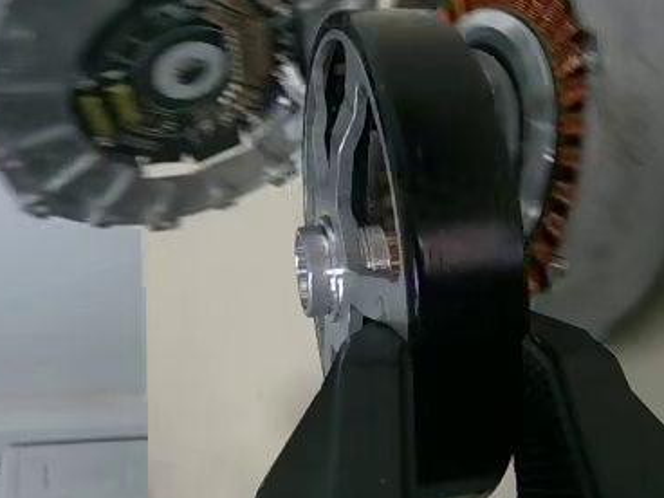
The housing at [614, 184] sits 12.1 cm from the camera.
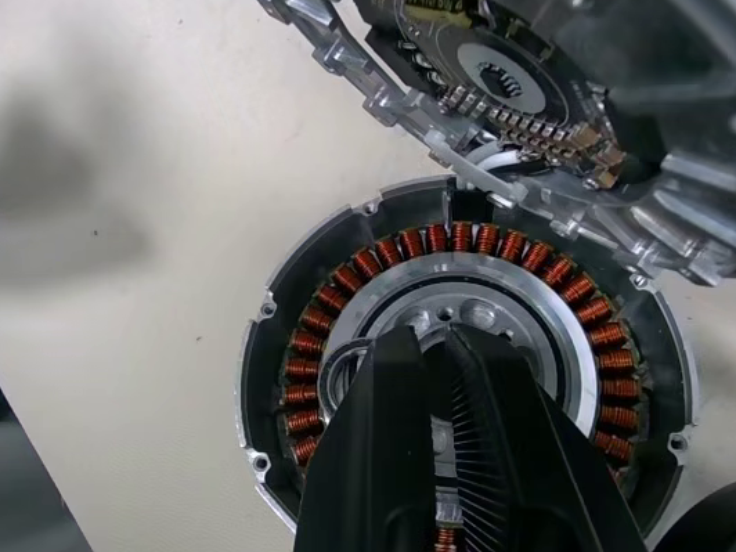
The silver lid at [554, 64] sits 7.2 cm from the camera.
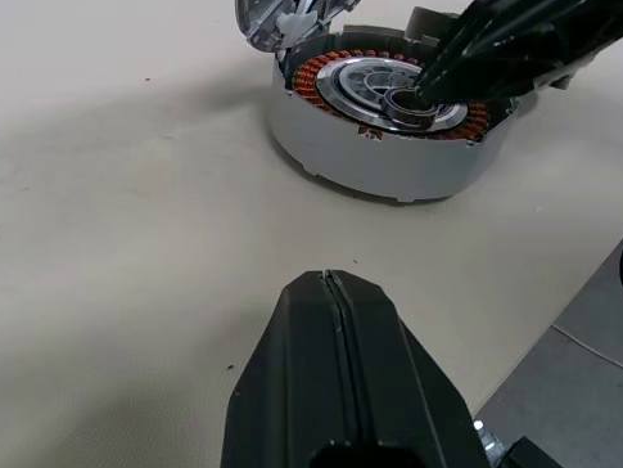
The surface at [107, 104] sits 20.4 cm from the camera.
